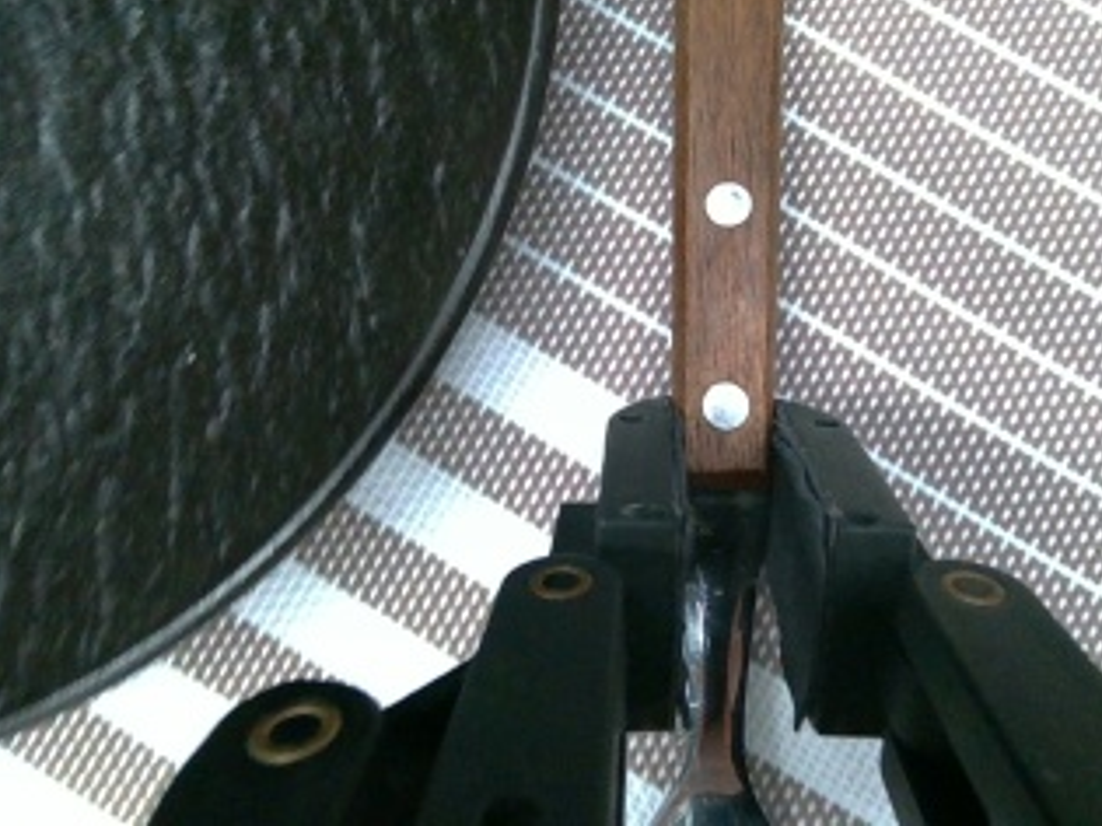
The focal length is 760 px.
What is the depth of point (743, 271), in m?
0.089
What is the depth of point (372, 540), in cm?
11.7
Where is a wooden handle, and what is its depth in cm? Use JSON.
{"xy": [725, 68], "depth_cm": 8.6}
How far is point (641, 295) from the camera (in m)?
0.119
